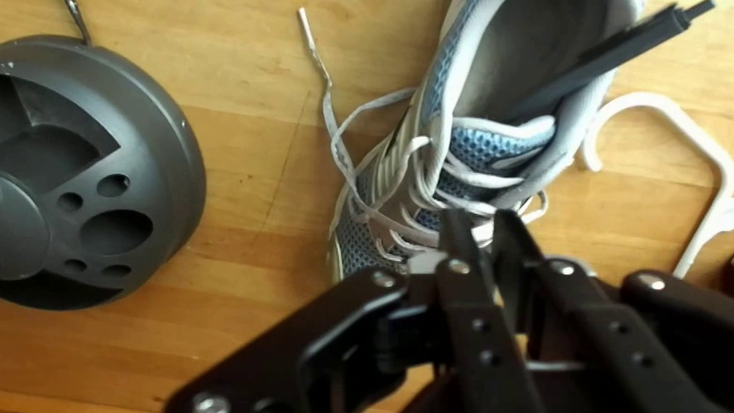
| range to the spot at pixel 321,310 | 11 centimeters |
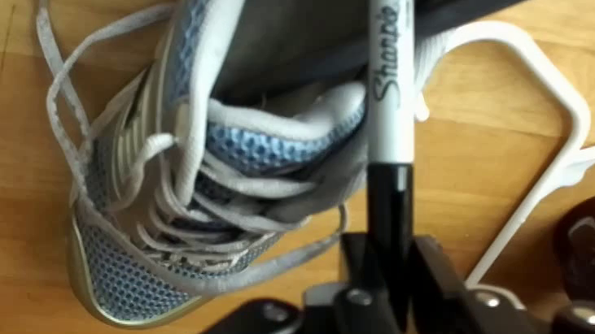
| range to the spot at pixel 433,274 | 14 centimeters |
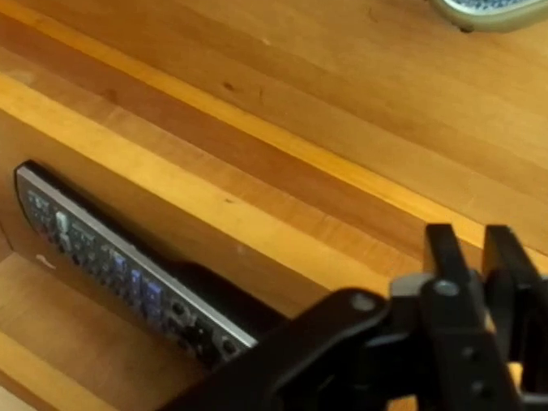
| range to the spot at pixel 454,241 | 15 centimeters |
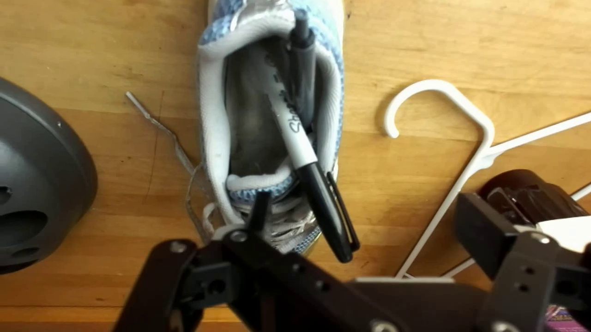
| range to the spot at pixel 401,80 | 26 centimeters |
